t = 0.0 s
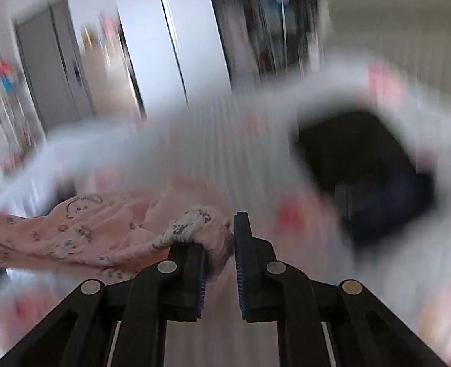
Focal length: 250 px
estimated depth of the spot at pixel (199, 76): 1.92m
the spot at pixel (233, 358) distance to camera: 0.27m
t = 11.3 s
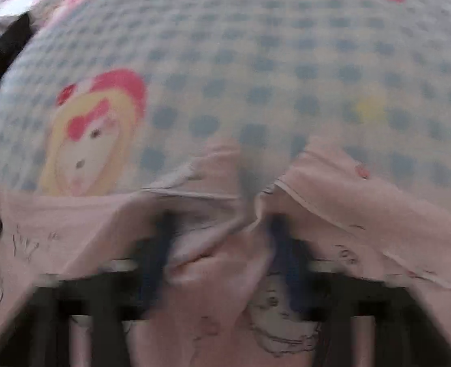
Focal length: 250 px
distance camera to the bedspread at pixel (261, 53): 0.16m
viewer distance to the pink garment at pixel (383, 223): 0.11m
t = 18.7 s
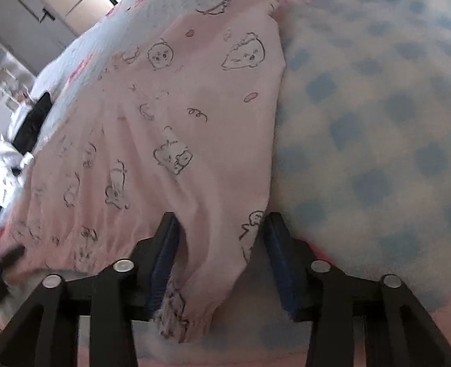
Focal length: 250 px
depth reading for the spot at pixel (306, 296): 0.07m
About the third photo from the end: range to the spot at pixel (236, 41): 1.83m
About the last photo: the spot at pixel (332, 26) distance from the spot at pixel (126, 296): 0.19m
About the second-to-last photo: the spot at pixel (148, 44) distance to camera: 0.19m
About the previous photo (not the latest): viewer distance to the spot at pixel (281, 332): 0.10m
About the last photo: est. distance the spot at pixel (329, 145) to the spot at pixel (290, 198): 0.03m
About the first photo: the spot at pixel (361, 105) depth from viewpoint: 0.52m
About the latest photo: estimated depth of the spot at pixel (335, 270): 0.07m
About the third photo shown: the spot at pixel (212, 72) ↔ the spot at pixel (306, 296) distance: 0.16m
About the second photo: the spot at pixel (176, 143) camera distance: 0.15m
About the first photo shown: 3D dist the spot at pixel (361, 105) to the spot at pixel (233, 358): 0.58m
